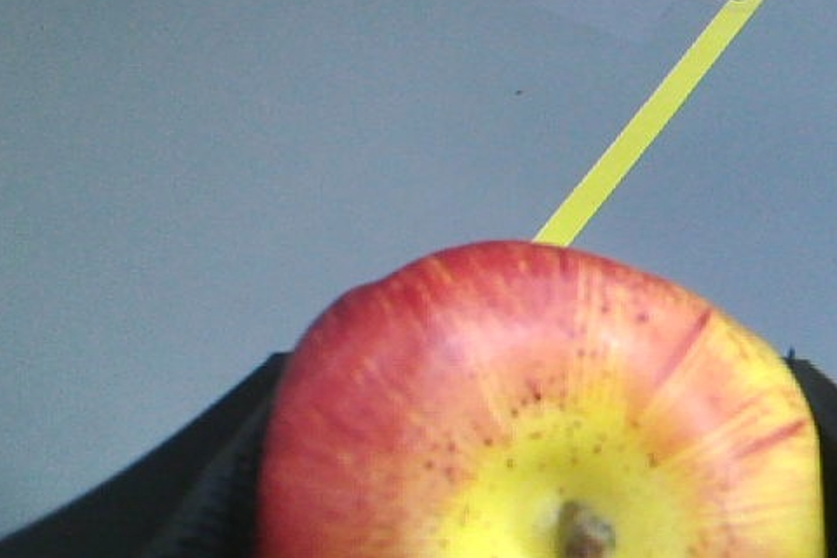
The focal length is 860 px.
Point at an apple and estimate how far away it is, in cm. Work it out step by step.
Position in the image: (529, 447)
Endpoints: (265, 445), (816, 445)
Apparent size = 816 - 265 = 551 px
Real size: about 6.0 cm
Distance from the camera = focal length * real size / apparent size = 860 * 6.0 / 551 = 9.4 cm
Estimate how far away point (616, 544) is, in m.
0.090
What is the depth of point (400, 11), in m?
1.733
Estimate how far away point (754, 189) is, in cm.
135.7
